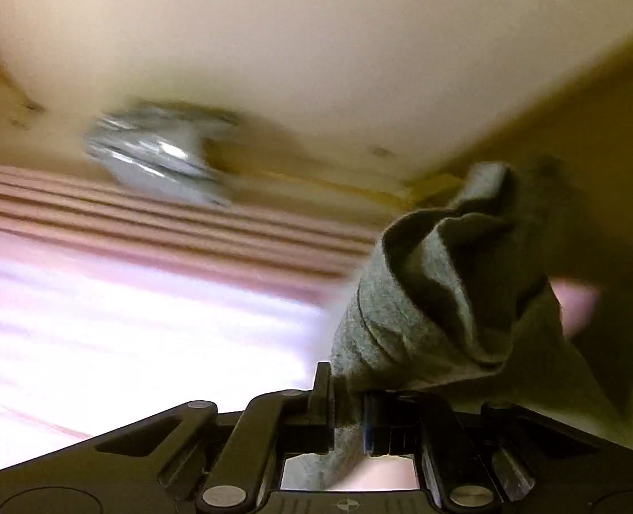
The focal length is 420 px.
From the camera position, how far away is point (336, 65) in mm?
1241

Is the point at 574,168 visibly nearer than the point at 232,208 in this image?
Yes

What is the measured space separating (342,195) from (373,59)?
78.4 cm

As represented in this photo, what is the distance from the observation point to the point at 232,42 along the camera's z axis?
117.2cm

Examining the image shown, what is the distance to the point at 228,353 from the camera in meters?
1.65

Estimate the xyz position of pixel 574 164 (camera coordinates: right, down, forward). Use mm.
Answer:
(803, -298, 1101)

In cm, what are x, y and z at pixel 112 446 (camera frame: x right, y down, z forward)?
(-4.0, 3.6, 6.7)

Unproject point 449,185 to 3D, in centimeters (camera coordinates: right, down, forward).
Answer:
(58.1, -31.8, 174.2)

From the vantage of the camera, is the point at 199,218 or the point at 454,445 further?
the point at 199,218

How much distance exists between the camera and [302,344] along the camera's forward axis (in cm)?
171.4

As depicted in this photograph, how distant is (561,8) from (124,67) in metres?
1.42

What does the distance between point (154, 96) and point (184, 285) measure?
0.78 m

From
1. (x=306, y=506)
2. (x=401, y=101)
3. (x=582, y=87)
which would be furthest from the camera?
(x=401, y=101)

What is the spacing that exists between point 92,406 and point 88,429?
0.375 ft

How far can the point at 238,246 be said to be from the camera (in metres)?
1.72

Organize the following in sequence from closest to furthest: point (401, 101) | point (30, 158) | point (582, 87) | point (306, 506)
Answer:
point (306, 506)
point (582, 87)
point (401, 101)
point (30, 158)

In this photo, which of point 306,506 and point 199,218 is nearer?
point 306,506

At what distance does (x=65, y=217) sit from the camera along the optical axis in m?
1.62

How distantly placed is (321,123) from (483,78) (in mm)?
669

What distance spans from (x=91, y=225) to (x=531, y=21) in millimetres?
1797

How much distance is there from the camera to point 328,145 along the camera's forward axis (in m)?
1.76

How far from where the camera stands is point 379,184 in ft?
6.39

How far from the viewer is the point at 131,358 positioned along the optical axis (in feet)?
5.26
